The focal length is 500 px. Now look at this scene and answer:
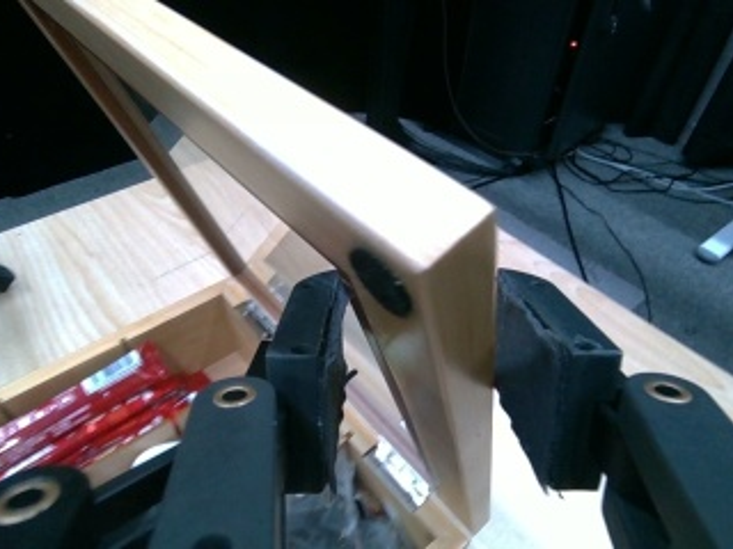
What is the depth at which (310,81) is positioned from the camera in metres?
1.51

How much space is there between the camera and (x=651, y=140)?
1985 mm

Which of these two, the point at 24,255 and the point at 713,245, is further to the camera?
the point at 713,245

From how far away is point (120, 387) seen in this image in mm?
301

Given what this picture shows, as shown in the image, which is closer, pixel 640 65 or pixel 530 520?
pixel 530 520

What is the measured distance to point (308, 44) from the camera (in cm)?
144.0

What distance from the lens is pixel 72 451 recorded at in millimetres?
282

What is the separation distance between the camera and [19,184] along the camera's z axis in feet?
4.26

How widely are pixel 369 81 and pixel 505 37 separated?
428mm

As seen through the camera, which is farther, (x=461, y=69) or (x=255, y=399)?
(x=461, y=69)

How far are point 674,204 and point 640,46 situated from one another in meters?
0.55

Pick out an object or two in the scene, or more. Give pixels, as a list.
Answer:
- lid [328,181]

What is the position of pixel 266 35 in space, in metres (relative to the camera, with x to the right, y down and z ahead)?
(-0.269, -0.649, 1.351)

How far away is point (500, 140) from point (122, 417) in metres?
1.59

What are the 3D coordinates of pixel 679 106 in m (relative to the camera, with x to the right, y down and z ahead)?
(1.194, -0.643, 1.862)

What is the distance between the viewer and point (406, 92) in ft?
5.44

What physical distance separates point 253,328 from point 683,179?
195.4 centimetres

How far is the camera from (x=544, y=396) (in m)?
0.08
